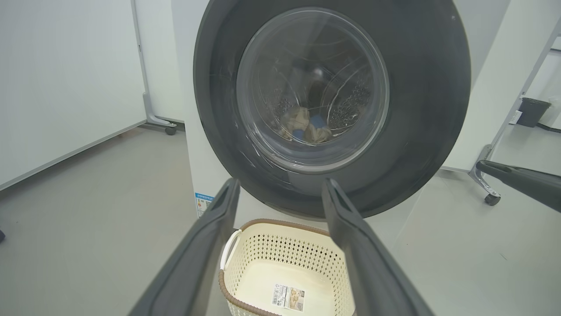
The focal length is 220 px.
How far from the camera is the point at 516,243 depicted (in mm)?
748

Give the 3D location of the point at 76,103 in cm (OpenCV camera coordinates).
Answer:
(-85.1, -20.5, 86.0)

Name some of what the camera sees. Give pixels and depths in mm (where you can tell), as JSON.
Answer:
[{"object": "dark bin", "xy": [533, 111]}, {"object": "basket", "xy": [284, 250], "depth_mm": 591}, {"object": "door glass", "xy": [429, 109]}, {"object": "clothes", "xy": [306, 125]}]

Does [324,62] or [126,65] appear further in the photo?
[126,65]

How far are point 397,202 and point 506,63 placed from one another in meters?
0.998

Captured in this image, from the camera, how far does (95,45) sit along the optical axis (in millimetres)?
873

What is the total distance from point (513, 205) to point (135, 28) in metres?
2.013

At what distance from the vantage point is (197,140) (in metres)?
0.550

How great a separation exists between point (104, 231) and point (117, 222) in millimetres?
45

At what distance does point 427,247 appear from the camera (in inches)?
27.77

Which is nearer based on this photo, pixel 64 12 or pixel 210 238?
pixel 210 238

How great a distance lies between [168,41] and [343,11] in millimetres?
1012

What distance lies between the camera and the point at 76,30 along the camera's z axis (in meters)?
0.784

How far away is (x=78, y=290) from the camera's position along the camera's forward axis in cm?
49.7

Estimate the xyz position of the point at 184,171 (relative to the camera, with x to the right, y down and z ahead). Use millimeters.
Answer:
(-437, 89, 976)

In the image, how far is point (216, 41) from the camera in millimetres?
411

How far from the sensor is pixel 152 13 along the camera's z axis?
3.251ft

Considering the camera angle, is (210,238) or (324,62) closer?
(210,238)
